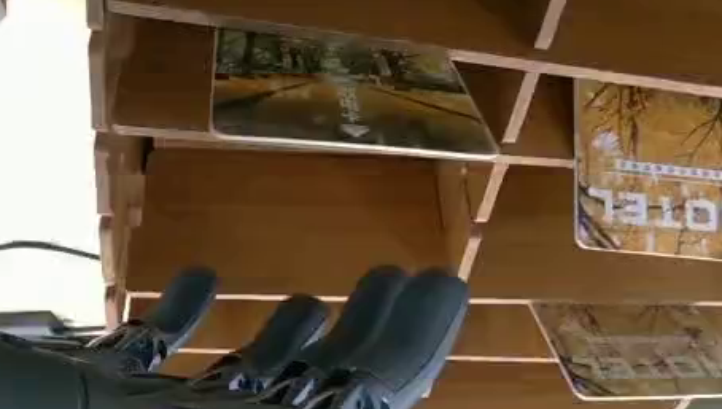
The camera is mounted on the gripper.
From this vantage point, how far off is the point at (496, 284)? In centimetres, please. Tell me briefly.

That's 21.0 cm.

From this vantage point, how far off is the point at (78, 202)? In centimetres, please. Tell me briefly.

That's 35.3 cm.

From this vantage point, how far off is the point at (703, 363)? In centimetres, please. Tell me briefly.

That's 20.1 cm.

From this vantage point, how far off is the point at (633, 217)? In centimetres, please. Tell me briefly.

That's 18.2 cm.

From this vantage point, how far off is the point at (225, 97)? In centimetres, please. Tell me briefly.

That's 12.9 cm.

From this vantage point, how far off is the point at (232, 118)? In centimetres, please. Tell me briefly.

That's 12.5 cm.

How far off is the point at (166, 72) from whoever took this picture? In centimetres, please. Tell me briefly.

Looks like 17.3 cm.

